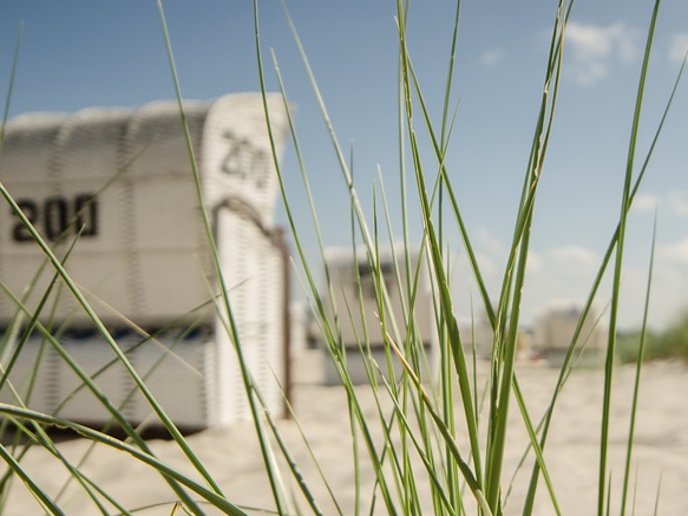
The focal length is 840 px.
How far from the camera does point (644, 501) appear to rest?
185 centimetres

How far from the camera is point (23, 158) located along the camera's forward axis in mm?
3875

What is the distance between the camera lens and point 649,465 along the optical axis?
229 centimetres

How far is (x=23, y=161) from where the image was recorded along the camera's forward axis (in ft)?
12.7

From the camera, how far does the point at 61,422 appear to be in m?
0.49

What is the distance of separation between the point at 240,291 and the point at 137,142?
749 millimetres

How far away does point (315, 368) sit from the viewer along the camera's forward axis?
869 cm

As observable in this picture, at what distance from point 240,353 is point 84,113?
3.59 m

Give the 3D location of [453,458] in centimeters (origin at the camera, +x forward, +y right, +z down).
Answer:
(56, 7, 13)

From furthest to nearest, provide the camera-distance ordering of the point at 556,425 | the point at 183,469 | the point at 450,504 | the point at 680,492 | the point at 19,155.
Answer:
1. the point at 19,155
2. the point at 556,425
3. the point at 183,469
4. the point at 680,492
5. the point at 450,504

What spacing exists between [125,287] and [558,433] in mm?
1864

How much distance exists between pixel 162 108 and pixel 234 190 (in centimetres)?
48

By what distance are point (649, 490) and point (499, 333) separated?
1579 mm

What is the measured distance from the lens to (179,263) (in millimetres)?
3628

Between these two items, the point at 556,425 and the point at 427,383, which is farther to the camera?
the point at 556,425

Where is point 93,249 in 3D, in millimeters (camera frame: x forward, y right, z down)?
(3810, -1031, -40)

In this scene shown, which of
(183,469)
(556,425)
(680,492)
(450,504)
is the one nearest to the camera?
(450,504)

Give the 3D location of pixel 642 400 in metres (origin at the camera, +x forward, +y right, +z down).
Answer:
(3.64, 1.34, 0.64)

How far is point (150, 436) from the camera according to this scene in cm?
345

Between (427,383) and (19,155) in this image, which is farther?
(19,155)

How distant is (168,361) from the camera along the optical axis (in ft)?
11.6

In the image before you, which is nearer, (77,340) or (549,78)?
(549,78)

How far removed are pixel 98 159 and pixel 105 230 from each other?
0.30 metres
